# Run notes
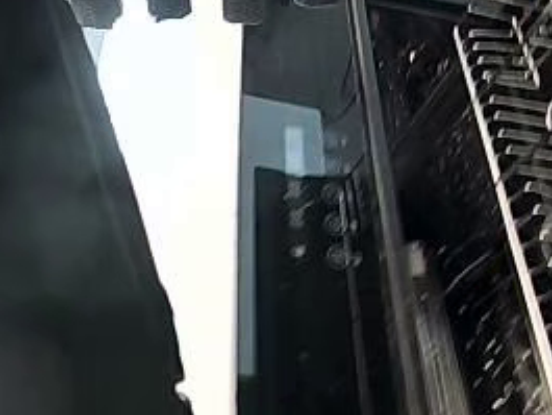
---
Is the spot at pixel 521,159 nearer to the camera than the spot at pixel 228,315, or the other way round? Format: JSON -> {"answer": "spot at pixel 228,315"}
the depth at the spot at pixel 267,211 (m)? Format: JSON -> {"answer_m": 0.399}
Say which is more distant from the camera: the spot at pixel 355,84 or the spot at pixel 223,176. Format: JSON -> {"answer": "spot at pixel 355,84"}
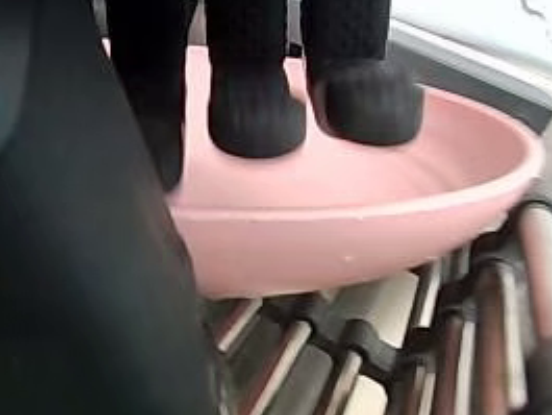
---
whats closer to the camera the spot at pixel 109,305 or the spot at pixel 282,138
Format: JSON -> {"answer": "spot at pixel 109,305"}
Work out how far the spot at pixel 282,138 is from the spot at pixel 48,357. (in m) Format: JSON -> {"answer_m": 0.089}
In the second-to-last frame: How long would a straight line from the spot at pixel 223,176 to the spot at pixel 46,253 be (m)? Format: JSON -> {"answer_m": 0.311}
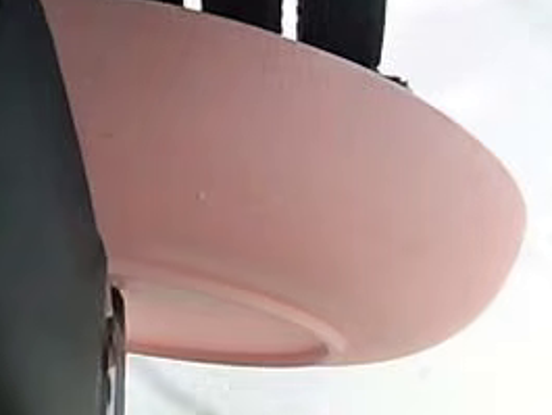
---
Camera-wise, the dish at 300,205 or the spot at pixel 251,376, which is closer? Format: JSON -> {"answer": "dish at 300,205"}
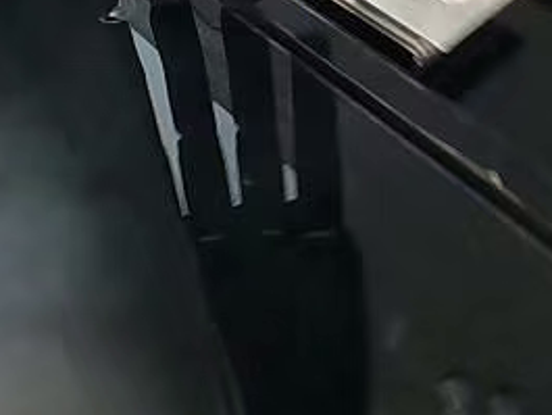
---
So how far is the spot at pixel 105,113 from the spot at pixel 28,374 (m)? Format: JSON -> {"answer_m": 0.029}
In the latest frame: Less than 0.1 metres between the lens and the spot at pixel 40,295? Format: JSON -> {"answer": true}
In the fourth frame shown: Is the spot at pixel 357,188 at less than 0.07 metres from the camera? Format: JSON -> {"answer": false}
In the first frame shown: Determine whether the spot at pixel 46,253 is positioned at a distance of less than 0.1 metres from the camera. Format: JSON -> {"answer": true}
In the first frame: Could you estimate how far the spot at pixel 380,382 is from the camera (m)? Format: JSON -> {"answer_m": 0.365}
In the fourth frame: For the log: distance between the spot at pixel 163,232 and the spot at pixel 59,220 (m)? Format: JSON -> {"answer_m": 0.013}
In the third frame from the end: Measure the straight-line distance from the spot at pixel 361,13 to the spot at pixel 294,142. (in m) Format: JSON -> {"answer_m": 0.038}
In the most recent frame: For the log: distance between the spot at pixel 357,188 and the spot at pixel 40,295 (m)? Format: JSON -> {"answer_m": 0.133}
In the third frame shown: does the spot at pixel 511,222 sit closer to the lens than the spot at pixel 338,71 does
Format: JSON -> {"answer": false}
